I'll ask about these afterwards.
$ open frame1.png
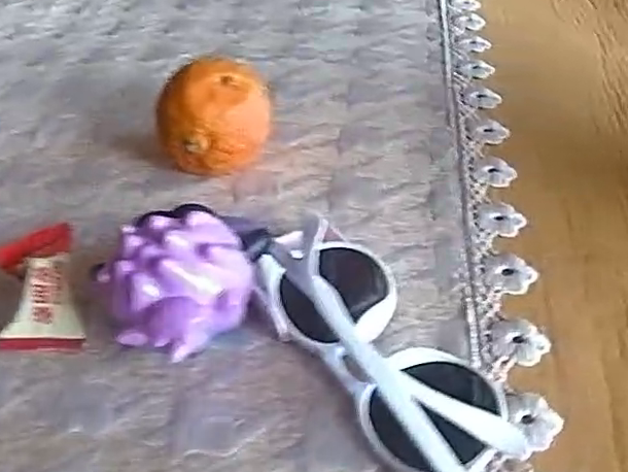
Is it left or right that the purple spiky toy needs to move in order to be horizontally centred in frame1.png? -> right
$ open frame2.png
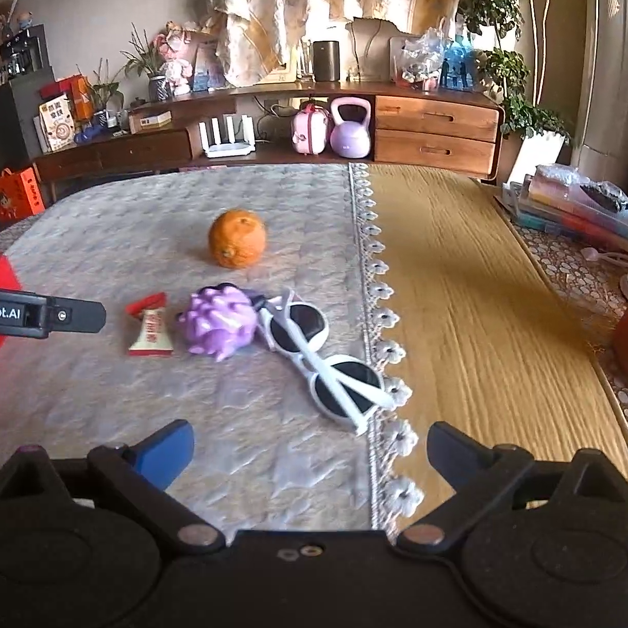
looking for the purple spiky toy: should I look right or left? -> left
